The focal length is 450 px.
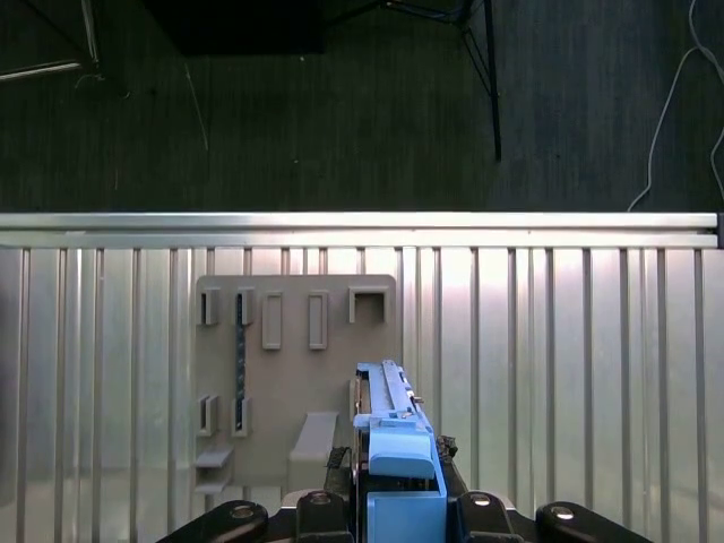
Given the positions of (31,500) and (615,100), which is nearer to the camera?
(31,500)

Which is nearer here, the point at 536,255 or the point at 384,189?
the point at 536,255

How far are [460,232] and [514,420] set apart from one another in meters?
0.204

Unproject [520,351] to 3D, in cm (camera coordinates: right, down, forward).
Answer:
(16.6, 7.8, 46.6)

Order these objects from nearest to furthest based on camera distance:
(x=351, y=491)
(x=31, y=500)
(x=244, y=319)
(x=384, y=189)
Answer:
(x=351, y=491)
(x=244, y=319)
(x=31, y=500)
(x=384, y=189)

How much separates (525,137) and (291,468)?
1.192m

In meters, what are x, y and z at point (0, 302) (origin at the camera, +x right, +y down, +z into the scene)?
(-0.380, 0.027, 0.465)

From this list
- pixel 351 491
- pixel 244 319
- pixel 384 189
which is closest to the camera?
pixel 351 491

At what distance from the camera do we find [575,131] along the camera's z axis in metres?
1.258

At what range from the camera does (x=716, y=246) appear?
463mm

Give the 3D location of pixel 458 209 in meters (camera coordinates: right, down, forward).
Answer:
(0.270, -0.187, 1.250)

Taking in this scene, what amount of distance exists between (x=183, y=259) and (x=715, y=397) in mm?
575

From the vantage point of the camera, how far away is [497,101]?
1.166 m

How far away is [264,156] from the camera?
1.269m

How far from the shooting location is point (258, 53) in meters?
1.283

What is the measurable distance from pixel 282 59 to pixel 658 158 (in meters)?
1.110

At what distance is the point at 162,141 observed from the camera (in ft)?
4.198

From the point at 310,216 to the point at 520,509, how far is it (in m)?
0.377

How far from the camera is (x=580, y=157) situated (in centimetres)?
125.5

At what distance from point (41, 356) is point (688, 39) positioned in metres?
1.692

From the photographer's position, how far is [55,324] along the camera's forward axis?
0.466 metres

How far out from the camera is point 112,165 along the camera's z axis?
50.44 inches
